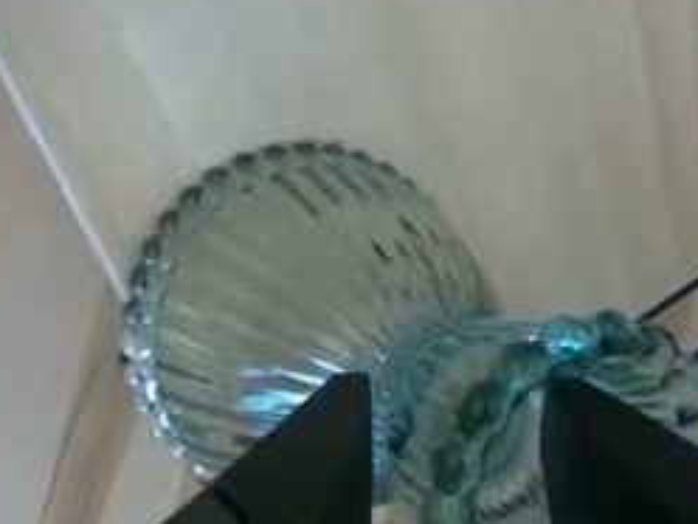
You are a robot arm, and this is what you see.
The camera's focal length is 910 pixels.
With the spot at [125, 74] set to zero depth, the spot at [477, 38] sits at 1.0 inches.
In this image, the depth of the spot at [569, 412] is roughly 3.7 inches.
For the spot at [175, 43] versus the spot at [547, 266], the deeper object is the spot at [547, 266].
